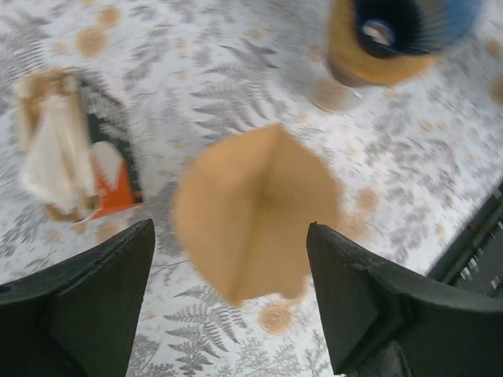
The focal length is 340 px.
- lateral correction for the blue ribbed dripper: Right.
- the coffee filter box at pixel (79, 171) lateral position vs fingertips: Left by 14.1 cm.
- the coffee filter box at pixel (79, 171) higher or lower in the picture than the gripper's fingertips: Higher.
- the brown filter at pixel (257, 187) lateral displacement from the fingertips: Right by 2.1 cm.
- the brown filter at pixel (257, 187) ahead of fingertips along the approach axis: 10.0 cm.
